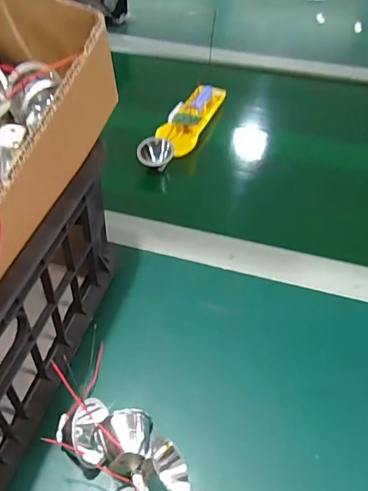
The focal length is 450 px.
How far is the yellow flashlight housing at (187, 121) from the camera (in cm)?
60.3
